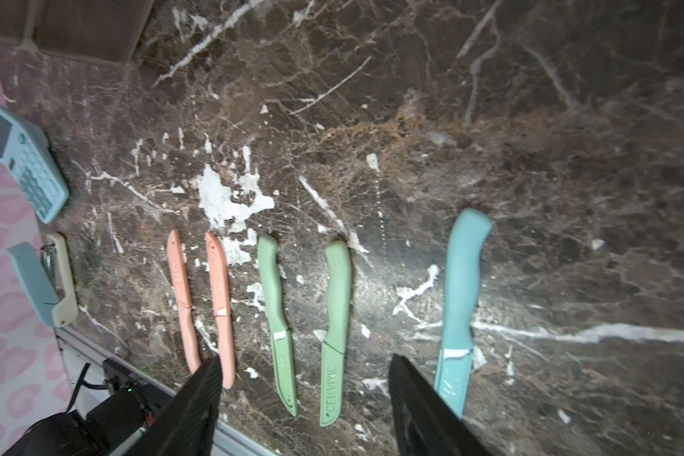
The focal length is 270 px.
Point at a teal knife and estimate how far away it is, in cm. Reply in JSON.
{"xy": [267, 243], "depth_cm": 23.4}
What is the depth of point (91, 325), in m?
0.487
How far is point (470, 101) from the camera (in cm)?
15.2
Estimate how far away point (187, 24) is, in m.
0.237
